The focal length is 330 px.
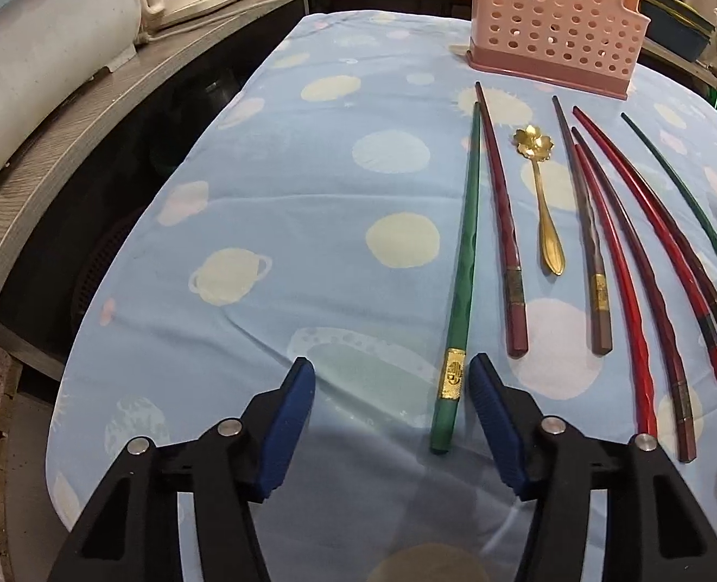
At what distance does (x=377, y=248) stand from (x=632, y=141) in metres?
0.244

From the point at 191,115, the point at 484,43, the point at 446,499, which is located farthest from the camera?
the point at 191,115

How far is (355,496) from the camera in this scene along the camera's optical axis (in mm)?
103

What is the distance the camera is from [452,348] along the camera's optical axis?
124 mm

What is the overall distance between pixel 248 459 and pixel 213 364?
7.5 centimetres

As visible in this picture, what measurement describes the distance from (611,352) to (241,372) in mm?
161

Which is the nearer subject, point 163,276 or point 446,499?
point 446,499

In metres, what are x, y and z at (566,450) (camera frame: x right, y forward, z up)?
(0.048, 0.061, -0.039)

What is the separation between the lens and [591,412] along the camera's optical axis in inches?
4.11

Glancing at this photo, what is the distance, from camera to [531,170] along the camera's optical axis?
0.176 meters

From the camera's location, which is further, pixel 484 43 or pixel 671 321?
pixel 484 43

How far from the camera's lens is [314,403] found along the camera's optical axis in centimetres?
12.3

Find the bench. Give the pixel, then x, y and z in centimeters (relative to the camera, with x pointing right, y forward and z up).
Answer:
(291, 226), at (-3.5, 17.0, 3.3)

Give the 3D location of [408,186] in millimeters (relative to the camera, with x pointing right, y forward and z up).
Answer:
(27, 176, 57)

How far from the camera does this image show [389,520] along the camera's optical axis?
97mm

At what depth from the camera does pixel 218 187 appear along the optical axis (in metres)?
0.195

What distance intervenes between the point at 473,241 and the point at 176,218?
0.577ft

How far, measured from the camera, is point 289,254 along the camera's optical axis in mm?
161
